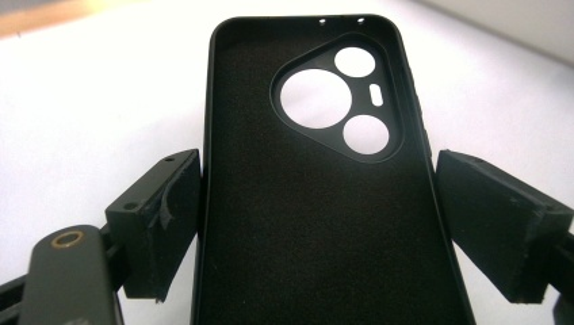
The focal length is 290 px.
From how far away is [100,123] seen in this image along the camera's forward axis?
19.8cm

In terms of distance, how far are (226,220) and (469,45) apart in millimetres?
292

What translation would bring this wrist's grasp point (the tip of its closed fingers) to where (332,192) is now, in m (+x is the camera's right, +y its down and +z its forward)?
(0.006, 0.008, -0.011)

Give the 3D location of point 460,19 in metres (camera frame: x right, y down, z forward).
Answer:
(0.177, -0.146, 0.296)

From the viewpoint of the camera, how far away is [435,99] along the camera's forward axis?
226mm

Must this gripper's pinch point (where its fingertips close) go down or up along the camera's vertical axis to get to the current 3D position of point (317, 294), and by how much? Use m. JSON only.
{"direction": "down", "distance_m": 0.037}

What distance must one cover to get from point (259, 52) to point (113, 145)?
0.121 meters

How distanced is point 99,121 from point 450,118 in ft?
0.811

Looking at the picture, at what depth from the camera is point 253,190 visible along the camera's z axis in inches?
3.94

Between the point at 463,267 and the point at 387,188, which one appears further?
the point at 463,267

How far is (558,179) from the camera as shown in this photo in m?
0.182

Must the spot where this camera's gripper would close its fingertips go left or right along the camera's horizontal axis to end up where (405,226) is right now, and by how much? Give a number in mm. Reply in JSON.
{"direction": "right", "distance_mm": 29}

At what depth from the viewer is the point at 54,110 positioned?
0.669 feet

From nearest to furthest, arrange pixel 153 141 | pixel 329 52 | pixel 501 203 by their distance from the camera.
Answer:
pixel 501 203, pixel 329 52, pixel 153 141

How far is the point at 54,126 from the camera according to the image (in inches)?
7.65

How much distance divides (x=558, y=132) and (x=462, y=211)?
0.190 m

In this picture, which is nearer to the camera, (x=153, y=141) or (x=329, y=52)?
(x=329, y=52)

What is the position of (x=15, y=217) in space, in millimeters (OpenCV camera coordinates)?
(-143, 29, 153)

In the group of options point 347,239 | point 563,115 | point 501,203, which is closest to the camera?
point 501,203

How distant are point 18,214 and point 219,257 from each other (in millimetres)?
137

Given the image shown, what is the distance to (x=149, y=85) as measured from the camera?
224mm

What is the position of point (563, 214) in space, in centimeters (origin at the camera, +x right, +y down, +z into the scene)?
(5.7, 1.1, 6.0)

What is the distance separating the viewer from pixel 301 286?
8.9 centimetres

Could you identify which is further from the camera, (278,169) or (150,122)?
(150,122)

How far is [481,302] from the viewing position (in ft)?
0.442

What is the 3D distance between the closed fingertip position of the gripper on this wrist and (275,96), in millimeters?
33
